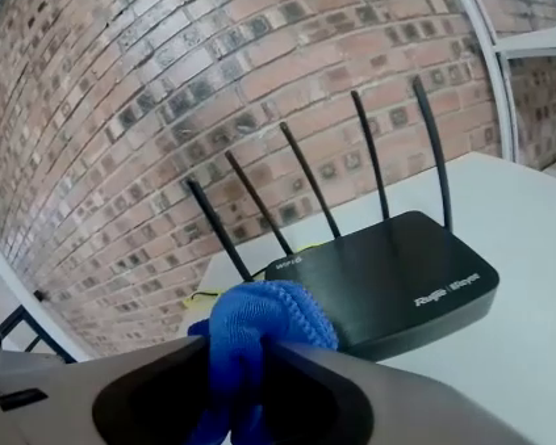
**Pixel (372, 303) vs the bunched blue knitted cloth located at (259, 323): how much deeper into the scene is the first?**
9.0 cm

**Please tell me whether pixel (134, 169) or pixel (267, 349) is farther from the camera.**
pixel (134, 169)

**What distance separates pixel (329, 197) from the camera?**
51.0 cm

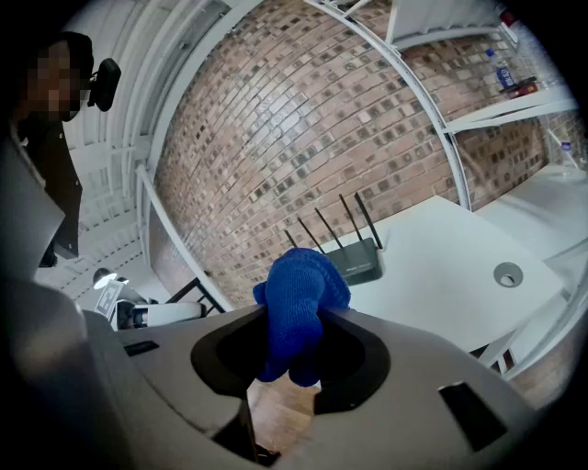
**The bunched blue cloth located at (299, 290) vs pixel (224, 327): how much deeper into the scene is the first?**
3.1 cm

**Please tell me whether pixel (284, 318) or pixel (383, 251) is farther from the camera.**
pixel (383, 251)

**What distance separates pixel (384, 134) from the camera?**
45.9 cm

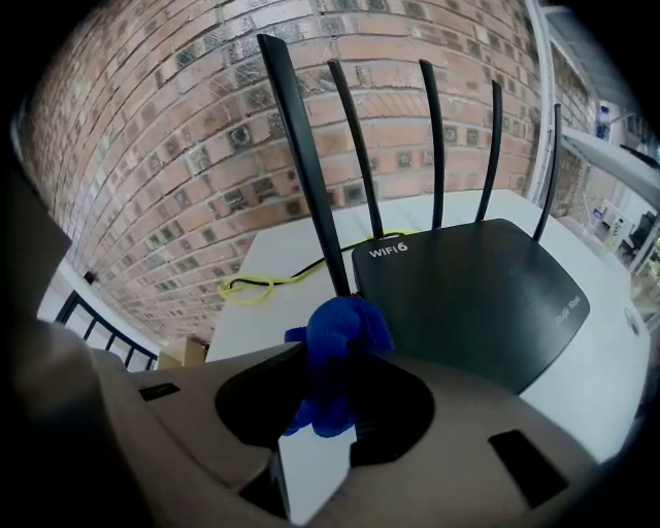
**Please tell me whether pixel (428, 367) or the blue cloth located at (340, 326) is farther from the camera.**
the blue cloth located at (340, 326)

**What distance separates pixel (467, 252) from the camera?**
13.1 cm

